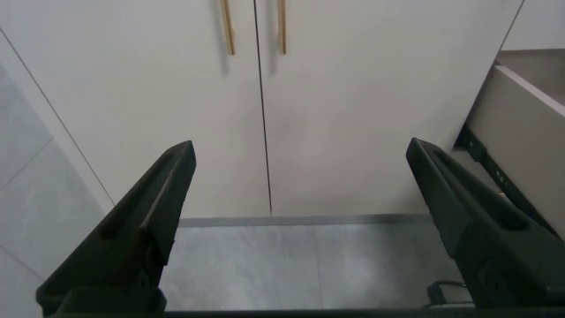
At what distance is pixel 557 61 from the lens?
51.4 centimetres

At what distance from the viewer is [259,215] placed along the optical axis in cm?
79.4

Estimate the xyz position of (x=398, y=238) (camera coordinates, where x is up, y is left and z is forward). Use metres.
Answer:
(-0.232, -0.354, 0.869)

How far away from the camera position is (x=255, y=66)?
0.49 m

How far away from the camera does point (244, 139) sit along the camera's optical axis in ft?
1.98

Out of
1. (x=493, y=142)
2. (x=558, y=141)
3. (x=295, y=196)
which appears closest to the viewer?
(x=558, y=141)

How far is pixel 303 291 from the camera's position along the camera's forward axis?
76.4 centimetres

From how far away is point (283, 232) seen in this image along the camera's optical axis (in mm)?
893

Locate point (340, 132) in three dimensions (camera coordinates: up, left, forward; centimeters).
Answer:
(6.4, -12.1, 60.3)

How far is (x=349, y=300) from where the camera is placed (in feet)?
2.44

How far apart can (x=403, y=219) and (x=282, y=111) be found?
1.931 feet

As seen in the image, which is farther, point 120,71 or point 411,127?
point 411,127

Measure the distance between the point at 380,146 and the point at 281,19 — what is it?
35.0cm

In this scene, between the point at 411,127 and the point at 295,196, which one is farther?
the point at 295,196

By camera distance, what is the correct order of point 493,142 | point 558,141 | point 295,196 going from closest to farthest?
point 558,141, point 493,142, point 295,196

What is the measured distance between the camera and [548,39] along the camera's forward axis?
478 mm

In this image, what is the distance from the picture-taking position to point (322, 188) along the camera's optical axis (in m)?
0.73

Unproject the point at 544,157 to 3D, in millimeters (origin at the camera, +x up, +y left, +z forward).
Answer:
(9, -404, 434)

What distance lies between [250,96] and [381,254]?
23.85 inches

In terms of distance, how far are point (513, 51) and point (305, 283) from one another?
691 millimetres

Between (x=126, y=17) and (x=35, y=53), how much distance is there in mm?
176

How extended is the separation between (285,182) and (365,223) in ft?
1.18

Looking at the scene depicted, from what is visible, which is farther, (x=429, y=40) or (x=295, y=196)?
(x=295, y=196)
